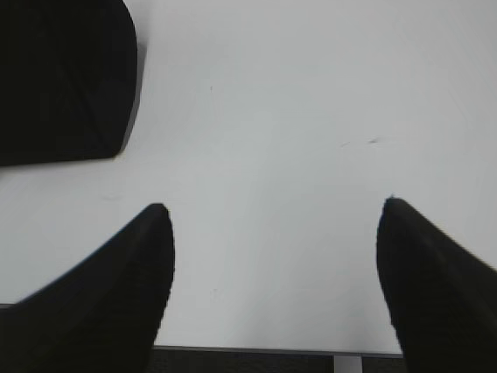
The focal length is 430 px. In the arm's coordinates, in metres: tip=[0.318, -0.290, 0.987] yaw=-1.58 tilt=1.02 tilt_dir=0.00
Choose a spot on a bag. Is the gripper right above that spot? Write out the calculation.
Bag: pixel (62, 58)
Where the gripper would land: (275, 361)
Gap right in the picture: about -0.158 m
Gap up in the picture: about 0.193 m
Picture right, in the arm's axes = (cos(yaw), sin(yaw)) = (cos(-1.58), sin(-1.58)) = (-0.009, -1.000)
Picture up, in the arm's axes = (-sin(yaw), cos(yaw)) = (1.000, -0.009)
Move = gap right * picture right + gap up * picture up = -0.158 * (-0.009, -1.000) + 0.193 * (1.000, -0.009) = (0.194, 0.156) m
Target = tip + move = (0.318, -0.290) + (0.194, 0.156) = (0.512, -0.134) m
Length of the move = sqrt(0.194^2 + 0.156^2) = 0.249 m
Lined up (within 0.02 m)? 0.249 >= 0.02, so no
